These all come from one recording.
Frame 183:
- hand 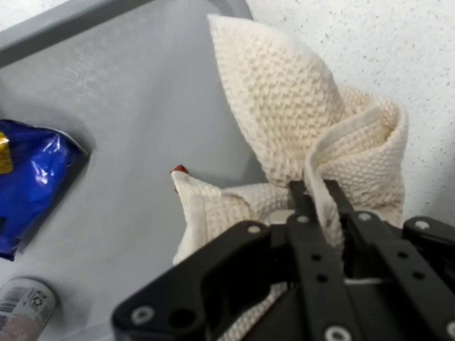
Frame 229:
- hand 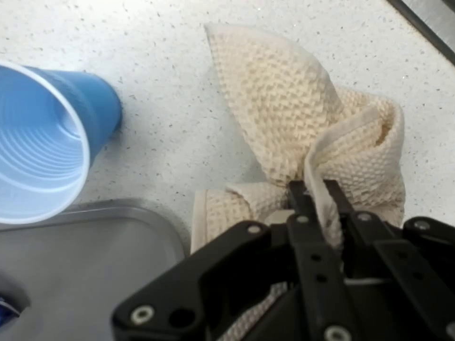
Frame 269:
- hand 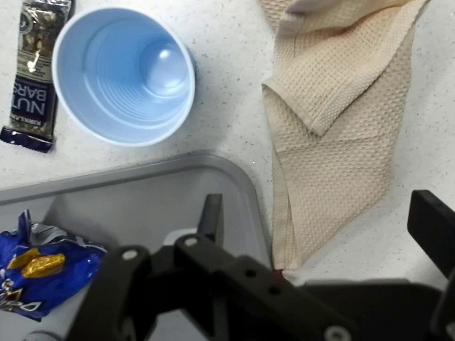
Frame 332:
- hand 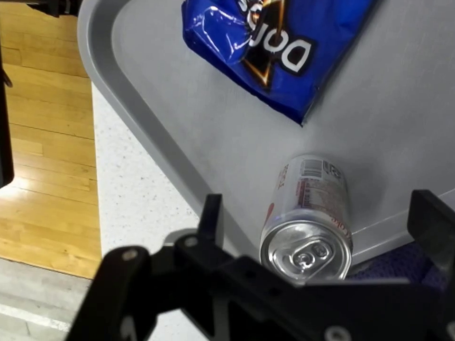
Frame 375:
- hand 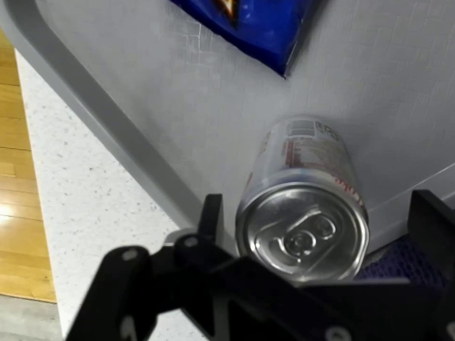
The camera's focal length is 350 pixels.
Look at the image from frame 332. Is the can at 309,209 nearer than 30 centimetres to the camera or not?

Yes

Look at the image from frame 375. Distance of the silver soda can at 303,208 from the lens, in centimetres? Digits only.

14.6

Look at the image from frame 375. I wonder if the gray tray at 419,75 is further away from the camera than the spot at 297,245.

Yes

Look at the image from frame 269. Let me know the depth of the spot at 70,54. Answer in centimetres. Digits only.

24.5

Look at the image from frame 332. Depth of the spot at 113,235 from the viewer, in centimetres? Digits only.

37.1

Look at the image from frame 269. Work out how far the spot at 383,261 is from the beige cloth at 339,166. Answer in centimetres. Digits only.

14.6

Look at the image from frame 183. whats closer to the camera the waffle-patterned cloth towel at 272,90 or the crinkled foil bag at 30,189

waffle-patterned cloth towel

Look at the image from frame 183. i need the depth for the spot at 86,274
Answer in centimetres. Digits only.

36.9

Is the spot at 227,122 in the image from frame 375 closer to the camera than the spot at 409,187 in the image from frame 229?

Yes

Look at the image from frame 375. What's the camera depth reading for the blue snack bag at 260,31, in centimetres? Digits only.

18.3

